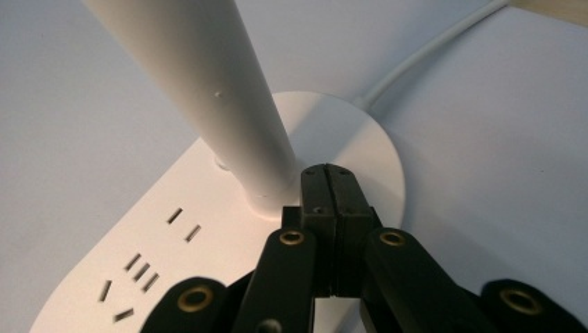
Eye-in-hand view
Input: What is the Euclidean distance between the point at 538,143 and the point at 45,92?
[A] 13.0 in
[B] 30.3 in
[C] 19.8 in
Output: [A] 13.0 in
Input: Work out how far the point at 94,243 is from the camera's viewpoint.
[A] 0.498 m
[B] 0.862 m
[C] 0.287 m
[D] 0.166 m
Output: [D] 0.166 m
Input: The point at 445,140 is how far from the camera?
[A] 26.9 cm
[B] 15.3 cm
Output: [B] 15.3 cm
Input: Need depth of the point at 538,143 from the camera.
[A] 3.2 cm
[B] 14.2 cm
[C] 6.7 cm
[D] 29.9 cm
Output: [B] 14.2 cm
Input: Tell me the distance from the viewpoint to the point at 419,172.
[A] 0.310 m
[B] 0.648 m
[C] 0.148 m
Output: [C] 0.148 m
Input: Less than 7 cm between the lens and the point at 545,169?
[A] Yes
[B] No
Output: [B] No
